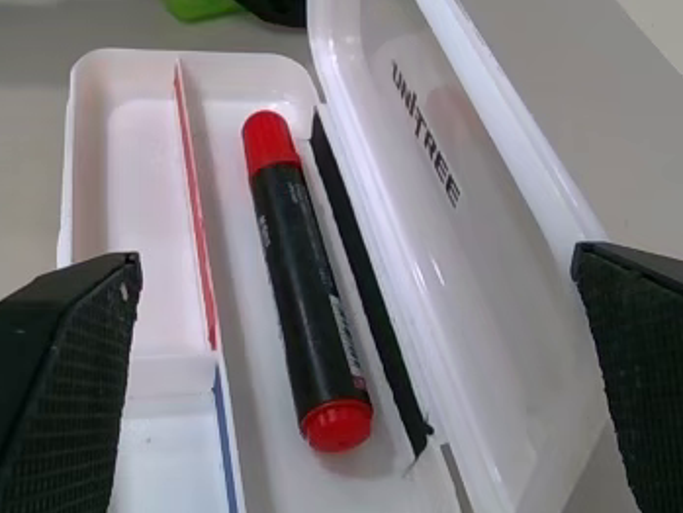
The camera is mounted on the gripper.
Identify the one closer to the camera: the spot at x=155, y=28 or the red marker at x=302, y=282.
red marker at x=302, y=282
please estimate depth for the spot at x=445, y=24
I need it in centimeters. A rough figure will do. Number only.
16
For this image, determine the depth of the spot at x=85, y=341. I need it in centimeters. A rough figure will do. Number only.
8
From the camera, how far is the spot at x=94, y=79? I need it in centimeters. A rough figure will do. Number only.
27
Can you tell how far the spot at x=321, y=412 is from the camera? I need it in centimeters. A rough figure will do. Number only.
19
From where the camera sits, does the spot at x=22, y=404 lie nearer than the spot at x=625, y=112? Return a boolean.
true
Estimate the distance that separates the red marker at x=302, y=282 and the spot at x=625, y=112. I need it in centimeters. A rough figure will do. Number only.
19
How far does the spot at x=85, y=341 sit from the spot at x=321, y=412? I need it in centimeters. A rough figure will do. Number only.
12
